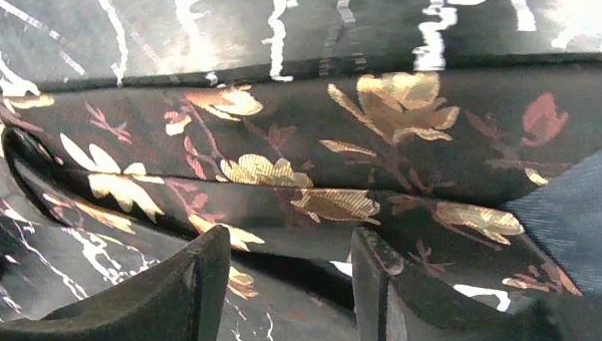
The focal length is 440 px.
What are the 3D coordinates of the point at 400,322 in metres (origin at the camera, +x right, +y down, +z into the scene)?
(0.017, 0.026, 0.072)

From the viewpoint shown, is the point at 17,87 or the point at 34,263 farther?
the point at 34,263

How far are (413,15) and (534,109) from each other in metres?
0.04

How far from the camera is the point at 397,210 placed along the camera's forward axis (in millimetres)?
134

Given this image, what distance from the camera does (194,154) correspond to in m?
0.15

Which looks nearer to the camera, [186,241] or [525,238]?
[525,238]

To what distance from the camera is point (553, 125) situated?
0.10 metres

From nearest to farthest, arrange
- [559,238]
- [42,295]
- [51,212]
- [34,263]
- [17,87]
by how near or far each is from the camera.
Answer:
[559,238] → [17,87] → [51,212] → [34,263] → [42,295]

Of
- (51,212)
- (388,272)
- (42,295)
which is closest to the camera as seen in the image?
(388,272)

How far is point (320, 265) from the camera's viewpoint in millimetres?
173

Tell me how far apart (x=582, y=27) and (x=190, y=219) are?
0.14 metres

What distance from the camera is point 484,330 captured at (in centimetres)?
4.3

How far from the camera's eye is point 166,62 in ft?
0.44

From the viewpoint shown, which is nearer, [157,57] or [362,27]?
[362,27]

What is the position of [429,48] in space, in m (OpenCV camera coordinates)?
(0.032, -0.030, 0.107)

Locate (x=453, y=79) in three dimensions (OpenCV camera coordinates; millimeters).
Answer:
(37, -22, 107)

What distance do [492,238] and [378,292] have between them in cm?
5.2

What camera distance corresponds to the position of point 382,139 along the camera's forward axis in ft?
0.41

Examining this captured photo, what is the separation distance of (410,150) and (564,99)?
0.129ft

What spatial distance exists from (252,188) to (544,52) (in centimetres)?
9.5

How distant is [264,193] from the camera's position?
14.9cm

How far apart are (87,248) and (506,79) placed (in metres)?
0.20

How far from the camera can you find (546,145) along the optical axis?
0.11 m
